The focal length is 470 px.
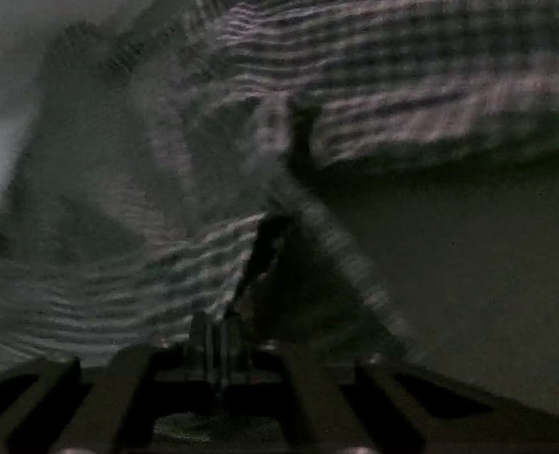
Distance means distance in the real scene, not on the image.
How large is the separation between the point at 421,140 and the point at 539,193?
0.054 metres

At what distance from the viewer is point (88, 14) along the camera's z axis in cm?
43.5

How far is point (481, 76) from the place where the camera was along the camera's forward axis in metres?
0.168

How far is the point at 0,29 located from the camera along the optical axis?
0.414 m

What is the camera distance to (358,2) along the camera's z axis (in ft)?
0.707

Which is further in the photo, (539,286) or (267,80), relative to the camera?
(267,80)

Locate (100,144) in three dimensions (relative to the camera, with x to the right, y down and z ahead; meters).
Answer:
(-0.150, -0.069, 0.372)

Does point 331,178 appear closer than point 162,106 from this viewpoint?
Yes

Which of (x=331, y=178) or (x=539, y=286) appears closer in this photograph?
(x=539, y=286)

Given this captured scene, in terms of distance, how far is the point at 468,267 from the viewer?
0.157 meters

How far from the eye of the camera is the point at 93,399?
0.069 meters

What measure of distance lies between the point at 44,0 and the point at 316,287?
421mm

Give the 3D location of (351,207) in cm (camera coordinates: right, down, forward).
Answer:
(3.1, -0.8, 19.9)

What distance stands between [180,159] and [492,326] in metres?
0.207

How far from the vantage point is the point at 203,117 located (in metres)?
0.274

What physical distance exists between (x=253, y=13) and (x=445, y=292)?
20.9cm

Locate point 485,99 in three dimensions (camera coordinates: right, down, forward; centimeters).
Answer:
(8.1, -4.6, 16.4)

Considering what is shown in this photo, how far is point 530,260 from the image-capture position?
142mm

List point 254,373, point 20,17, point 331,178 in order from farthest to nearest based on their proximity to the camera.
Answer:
point 20,17 > point 331,178 > point 254,373

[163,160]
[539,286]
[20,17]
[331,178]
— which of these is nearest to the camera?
[539,286]

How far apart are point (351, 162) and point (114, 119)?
9.64 inches

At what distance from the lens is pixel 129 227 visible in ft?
0.982
